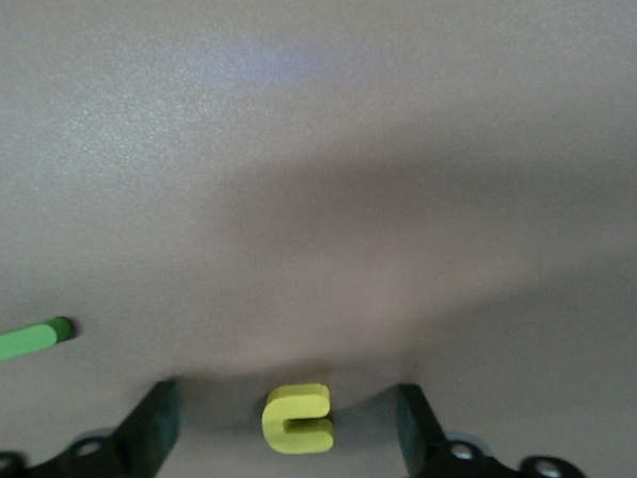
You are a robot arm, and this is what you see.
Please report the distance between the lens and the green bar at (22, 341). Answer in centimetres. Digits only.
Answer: 13.8
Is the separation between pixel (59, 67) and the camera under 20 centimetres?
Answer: yes
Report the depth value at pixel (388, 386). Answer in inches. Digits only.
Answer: 5.6
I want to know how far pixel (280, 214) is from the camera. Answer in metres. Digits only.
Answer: 0.133
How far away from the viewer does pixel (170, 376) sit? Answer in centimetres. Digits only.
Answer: 14.6
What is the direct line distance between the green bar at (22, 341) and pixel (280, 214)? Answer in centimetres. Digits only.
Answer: 9.8
